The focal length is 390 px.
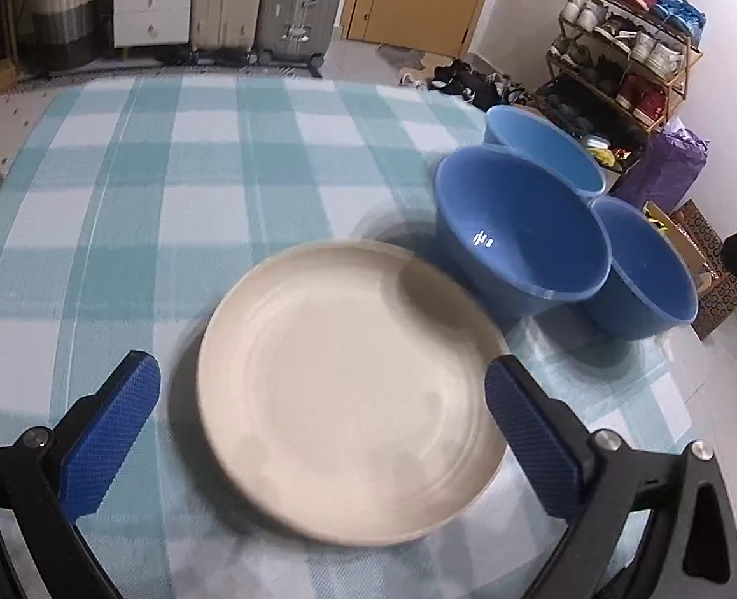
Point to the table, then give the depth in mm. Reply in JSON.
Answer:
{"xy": [179, 174], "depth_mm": 374}

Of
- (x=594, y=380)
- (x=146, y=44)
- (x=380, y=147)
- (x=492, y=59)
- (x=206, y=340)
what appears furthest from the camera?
(x=492, y=59)

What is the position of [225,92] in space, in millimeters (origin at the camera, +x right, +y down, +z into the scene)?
(-212, -309, 498)

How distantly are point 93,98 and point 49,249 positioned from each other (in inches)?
12.26

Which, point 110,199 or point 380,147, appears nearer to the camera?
point 110,199

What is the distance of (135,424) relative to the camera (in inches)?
3.52

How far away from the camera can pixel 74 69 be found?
1.324m

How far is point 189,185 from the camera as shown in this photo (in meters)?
0.367

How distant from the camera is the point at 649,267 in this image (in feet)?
1.442

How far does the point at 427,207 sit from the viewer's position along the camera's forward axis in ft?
1.506

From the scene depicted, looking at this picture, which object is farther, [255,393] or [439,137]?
[439,137]

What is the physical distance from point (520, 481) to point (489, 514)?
4.0 cm

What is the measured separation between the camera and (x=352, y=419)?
27.0 centimetres

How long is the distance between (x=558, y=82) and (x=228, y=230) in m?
2.363

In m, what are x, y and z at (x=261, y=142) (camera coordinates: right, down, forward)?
(-0.133, -0.195, 0.445)

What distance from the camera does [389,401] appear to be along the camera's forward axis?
0.286 m

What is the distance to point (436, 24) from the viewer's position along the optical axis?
2403 mm

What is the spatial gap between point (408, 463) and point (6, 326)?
1.097 feet
